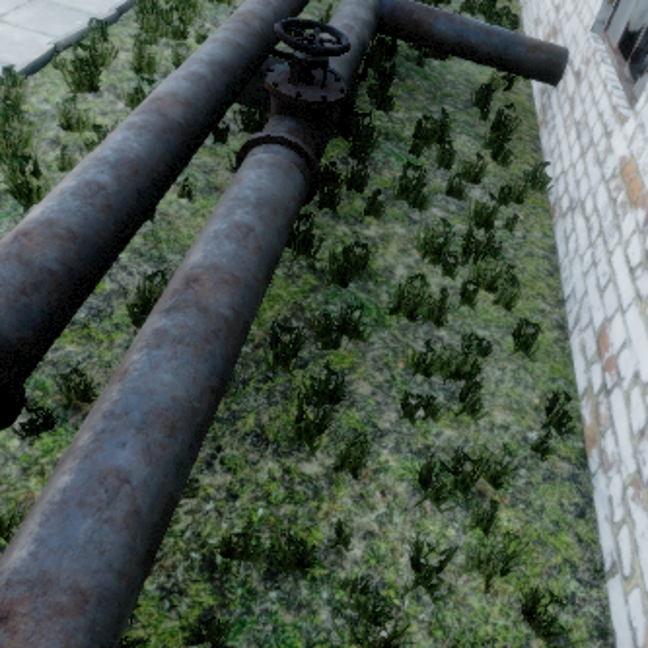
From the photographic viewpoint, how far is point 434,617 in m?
4.04

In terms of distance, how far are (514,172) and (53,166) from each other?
5.59m

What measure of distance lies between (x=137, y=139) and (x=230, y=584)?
327cm

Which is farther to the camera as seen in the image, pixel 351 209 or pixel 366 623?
pixel 351 209

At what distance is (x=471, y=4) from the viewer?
12917 millimetres

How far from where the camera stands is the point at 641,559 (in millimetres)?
3908

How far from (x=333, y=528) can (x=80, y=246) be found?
246 cm

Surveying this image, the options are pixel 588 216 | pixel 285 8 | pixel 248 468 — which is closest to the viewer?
pixel 248 468

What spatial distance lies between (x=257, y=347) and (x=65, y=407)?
146 centimetres

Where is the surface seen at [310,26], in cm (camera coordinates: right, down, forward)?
(-9, -272, 561)

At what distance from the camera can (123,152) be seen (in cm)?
485

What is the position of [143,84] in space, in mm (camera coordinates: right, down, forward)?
(-2206, -3054, 8229)

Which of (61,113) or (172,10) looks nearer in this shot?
(61,113)

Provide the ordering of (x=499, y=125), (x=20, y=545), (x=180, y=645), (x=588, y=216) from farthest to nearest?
(x=499, y=125)
(x=588, y=216)
(x=180, y=645)
(x=20, y=545)

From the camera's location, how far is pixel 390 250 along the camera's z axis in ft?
21.8

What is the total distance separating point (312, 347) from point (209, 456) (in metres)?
1.32

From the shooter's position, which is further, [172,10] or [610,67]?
[172,10]

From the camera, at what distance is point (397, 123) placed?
8.73 m

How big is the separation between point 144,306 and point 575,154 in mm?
5333

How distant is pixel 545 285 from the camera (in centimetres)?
664

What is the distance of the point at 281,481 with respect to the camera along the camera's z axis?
4.60 metres

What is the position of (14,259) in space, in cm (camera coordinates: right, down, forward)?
(-172, -39, 392)

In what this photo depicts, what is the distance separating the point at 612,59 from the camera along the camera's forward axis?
23.2 ft
